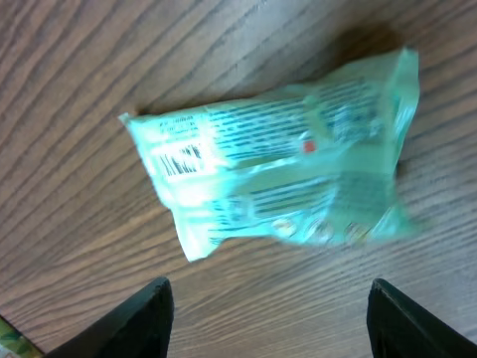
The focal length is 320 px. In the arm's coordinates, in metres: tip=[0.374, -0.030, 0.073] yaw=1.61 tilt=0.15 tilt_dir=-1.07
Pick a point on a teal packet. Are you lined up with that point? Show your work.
Teal packet: pixel (269, 164)
Where the gripper would land: (285, 200)
Offset right in the picture: about -0.007 m
Offset up in the picture: about 0.015 m
Picture right, in the arm's axes = (cos(yaw), sin(yaw)) = (cos(1.61), sin(1.61)) = (-0.039, 0.999)
Picture up, in the arm's axes = (-sin(yaw), cos(yaw)) = (-0.999, -0.039)
Move = offset right * picture right + offset up * picture up = -0.007 * (-0.039, 0.999) + 0.015 * (-0.999, -0.039) = (-0.015, -0.008) m
New position = tip + move = (0.374, -0.030) + (-0.015, -0.008) = (0.359, -0.038) m
Distance to move = sqrt((-0.015)^2 + (-0.008)^2) = 0.017 m
Lined up (within 0.02 m)? 0.017 < 0.02, so yes
